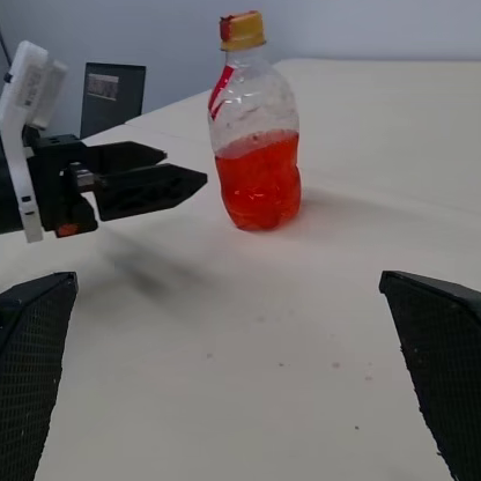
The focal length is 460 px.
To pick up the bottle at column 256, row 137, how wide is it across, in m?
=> That'd be about 0.066 m.
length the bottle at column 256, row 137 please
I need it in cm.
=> Maybe 16.0 cm.
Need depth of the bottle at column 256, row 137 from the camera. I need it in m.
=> It's roughly 0.322 m from the lens.
